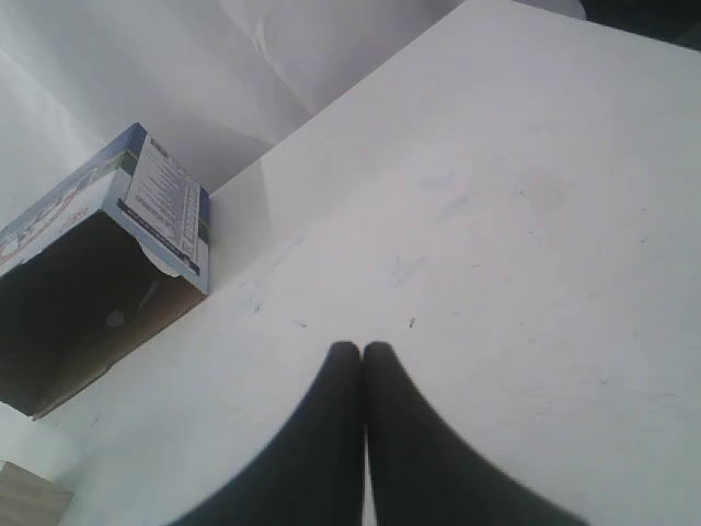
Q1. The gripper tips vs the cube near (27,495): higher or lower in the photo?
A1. higher

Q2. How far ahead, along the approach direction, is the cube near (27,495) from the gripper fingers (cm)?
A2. 21.4

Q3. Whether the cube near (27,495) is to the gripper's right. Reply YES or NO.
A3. NO

